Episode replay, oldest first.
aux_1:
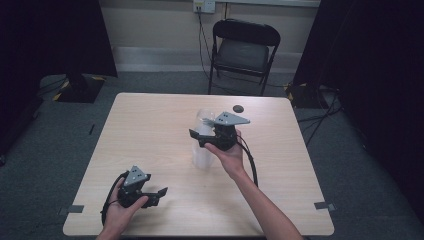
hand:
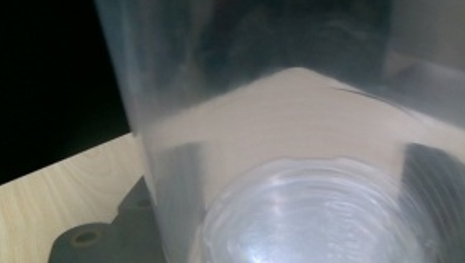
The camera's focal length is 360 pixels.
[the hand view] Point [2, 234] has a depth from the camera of 359 mm.
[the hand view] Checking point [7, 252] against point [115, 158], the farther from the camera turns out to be point [115, 158].
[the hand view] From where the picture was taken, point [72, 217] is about 365 mm away.
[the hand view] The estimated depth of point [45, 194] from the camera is 404 mm.
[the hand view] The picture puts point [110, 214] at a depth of 359 mm.
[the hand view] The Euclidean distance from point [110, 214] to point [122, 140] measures 142 mm.
